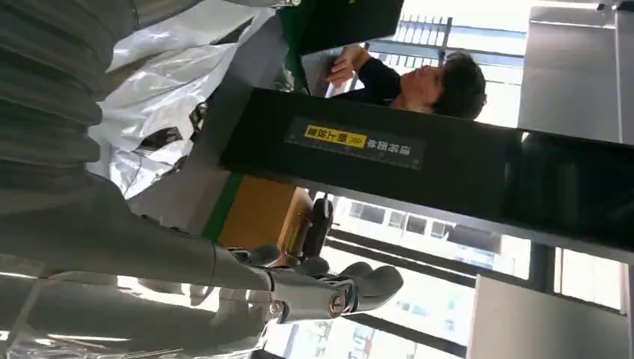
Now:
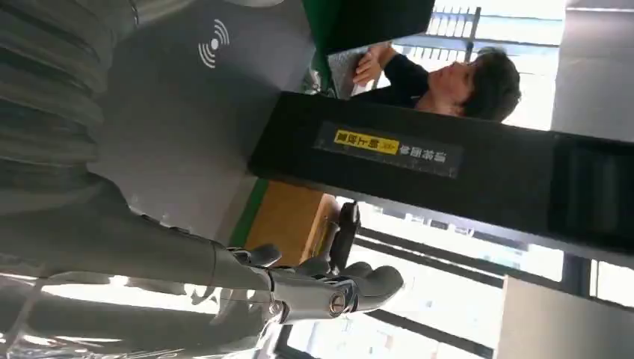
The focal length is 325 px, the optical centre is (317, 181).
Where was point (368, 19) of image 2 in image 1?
[340, 22]
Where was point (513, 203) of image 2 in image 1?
[472, 192]
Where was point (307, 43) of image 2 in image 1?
[279, 43]
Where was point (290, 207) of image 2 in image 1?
[263, 203]
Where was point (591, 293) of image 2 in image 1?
[556, 289]
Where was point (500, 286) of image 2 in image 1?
[472, 285]
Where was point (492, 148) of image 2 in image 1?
[453, 141]
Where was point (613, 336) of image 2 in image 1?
[575, 329]
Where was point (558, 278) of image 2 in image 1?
[526, 276]
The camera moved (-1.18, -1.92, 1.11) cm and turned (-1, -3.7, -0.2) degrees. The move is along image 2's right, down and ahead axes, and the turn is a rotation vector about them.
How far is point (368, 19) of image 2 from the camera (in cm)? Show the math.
Same point in image 1: (340, 22)
Lens distortion: small
Without the rotation = (340, 22) rotated by (1, 3.7, 0.2) degrees = (362, 14)
Disparity in x = 362 − 368 = -6 px, too small to triangulate
Estimated depth ≈ 71.3 cm
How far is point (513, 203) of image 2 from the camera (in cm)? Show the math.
Same point in image 1: (472, 192)
Lens distortion: small
Without the rotation = (472, 192) rotated by (1, 3.7, 0.2) degrees = (499, 187)
Disparity in y = 187 − 203 = -16 px
Pixels from centre = 187 − 181 = 6 px
Depth = (focal length × move down − pixels from centre × move ahead) ÷ disparity = (325 × (-1.92) − 6 × 1.11) ÷ (-16) = (-624 − 6.66) ÷ (-16) = -630.66 ÷ (-16) = 39.4 cm
